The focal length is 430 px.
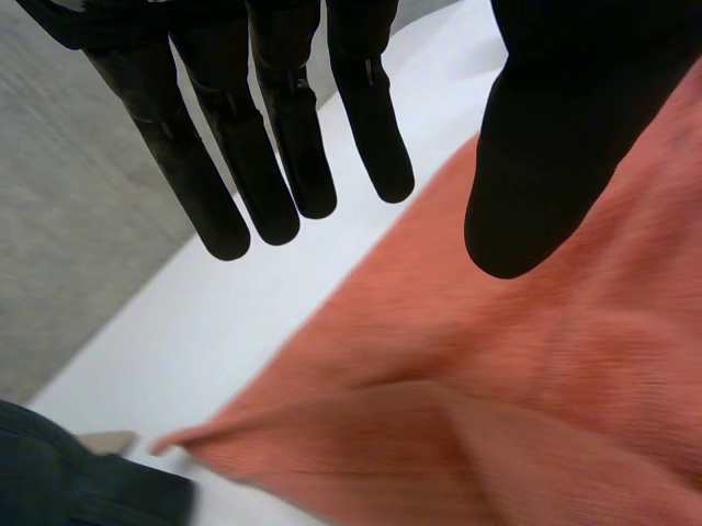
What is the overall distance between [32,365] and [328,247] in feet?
1.39

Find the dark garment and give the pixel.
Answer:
[65,478]

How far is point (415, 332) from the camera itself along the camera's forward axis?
9.74 inches

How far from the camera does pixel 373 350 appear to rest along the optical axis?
0.26 meters

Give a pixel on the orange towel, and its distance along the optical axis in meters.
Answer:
[528, 385], 0.192 meters

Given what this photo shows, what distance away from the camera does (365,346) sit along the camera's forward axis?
0.26 m

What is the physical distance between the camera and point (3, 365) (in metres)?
0.51

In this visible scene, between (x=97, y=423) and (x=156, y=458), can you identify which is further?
(x=97, y=423)

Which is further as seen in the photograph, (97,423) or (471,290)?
(97,423)

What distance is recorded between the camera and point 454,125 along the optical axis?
0.43 meters

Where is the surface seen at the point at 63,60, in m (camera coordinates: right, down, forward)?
(-0.355, -0.254, 0.524)

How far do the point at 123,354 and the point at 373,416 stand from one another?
0.37 metres

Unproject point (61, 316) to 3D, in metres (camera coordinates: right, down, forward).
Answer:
(-0.372, 0.064, 0.547)

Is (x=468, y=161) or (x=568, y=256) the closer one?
(x=568, y=256)

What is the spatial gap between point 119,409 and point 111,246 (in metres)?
0.27

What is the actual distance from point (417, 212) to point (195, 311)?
0.25 meters

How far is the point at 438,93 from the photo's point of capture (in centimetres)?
51.5

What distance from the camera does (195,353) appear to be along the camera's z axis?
383 mm

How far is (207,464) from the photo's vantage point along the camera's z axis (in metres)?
0.27
